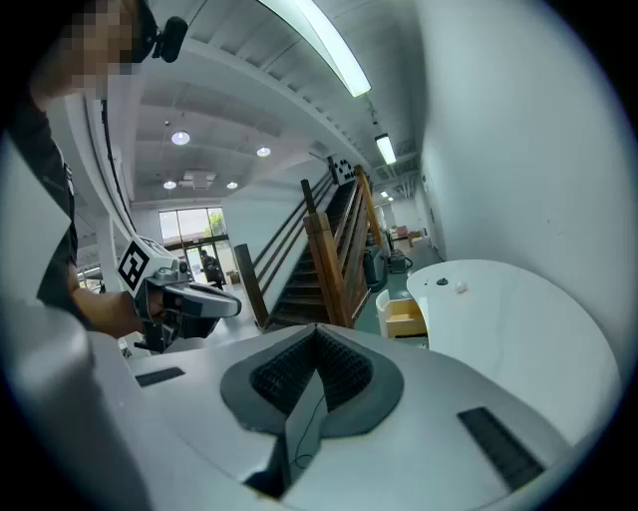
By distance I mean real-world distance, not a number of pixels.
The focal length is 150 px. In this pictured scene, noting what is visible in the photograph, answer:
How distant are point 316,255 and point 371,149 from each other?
2.743 m

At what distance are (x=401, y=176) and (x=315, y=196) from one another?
263.1 centimetres

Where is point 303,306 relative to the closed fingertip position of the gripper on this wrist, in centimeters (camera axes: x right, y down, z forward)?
(-20.6, 70.5, 194.7)

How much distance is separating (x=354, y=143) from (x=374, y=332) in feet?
9.765

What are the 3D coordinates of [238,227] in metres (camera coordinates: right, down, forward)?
(-1.241, -0.409, 2.163)

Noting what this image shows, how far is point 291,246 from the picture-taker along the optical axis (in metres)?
2.881

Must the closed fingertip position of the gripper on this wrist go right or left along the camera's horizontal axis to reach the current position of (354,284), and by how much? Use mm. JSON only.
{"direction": "right", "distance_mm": 468}

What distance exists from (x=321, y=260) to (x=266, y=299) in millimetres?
1508

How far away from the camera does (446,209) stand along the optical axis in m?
1.760

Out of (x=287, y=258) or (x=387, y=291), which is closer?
(x=387, y=291)

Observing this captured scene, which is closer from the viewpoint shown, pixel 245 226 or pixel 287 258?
pixel 245 226

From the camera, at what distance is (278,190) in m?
2.968

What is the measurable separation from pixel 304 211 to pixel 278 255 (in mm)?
1297

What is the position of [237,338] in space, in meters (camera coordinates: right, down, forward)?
(-1.194, 1.264, 1.894)

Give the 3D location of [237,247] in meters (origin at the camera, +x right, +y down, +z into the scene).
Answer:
(-1.159, -0.090, 2.006)

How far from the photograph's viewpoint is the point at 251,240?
2.294 meters

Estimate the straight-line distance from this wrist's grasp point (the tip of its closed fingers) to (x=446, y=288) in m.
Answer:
0.707

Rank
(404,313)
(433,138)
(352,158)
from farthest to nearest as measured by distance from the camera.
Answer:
(352,158)
(433,138)
(404,313)

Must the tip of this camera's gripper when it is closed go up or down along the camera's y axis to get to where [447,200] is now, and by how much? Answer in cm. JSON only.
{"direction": "up", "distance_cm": 77.2}

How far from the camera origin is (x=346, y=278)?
5.153ft

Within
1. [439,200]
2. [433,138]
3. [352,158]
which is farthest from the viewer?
[352,158]

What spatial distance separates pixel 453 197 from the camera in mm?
1336

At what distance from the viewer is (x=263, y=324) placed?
2102 millimetres

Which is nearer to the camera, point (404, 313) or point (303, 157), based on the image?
point (404, 313)

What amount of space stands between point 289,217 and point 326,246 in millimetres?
1991

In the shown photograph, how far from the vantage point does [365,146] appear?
2480 mm

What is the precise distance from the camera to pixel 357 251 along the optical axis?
2179mm
